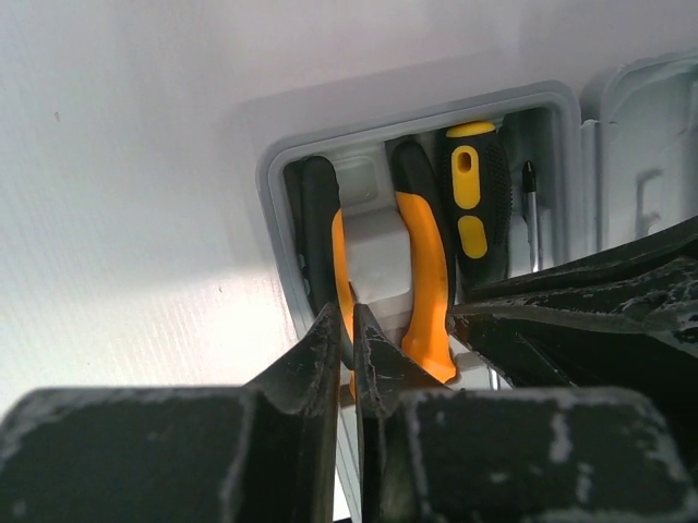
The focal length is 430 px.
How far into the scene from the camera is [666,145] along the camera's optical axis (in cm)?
17.6

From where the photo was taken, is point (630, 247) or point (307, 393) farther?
point (630, 247)

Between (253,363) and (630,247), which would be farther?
(253,363)

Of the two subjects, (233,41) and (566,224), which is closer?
(233,41)

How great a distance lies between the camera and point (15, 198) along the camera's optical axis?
0.155m

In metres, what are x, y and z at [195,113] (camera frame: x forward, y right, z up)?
(0.155, -0.057, 0.055)

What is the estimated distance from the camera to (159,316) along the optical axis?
177 millimetres

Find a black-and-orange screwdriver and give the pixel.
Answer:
[474, 207]

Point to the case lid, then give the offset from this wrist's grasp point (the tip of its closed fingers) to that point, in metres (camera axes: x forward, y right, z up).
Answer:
(644, 142), offset (0.025, 0.124, 0.069)

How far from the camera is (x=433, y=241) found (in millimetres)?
162

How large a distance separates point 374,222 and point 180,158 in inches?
3.05

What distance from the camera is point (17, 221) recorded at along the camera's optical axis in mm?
157

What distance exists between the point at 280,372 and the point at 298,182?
0.082 meters

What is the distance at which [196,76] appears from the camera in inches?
5.95

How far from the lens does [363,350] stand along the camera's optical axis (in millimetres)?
101

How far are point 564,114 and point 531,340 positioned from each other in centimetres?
8.7

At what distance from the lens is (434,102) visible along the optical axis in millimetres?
167

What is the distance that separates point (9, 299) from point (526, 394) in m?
0.199

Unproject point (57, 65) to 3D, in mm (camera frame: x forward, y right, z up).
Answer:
(144, -101, 67)
